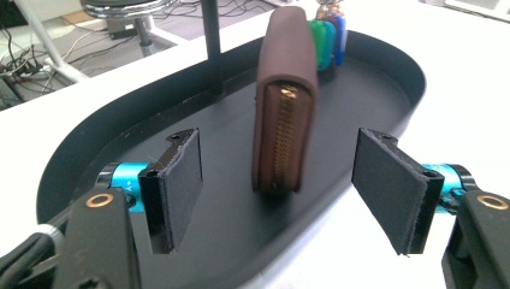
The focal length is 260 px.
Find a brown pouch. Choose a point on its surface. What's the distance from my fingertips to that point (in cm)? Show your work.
Where the fingertips would meet: at (277, 161), depth ≈ 11.4 cm
Brown pouch: at (288, 87), depth ≈ 11.4 cm
Forward = object depth - fingertip depth = 11.4 - 11.4 = 0.0 cm
Right of the fingertips ≈ 0.5 cm
Down from the fingertips ≈ -3.2 cm
Total distance = √(forward² + right² + down²) = √(0.0² + 0.5² + (-3.2)²) = 3.2 cm
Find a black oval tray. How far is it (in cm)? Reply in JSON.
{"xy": [244, 225], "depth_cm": 15.6}
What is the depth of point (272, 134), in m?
0.125
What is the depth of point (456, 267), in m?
0.068
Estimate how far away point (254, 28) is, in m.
0.381
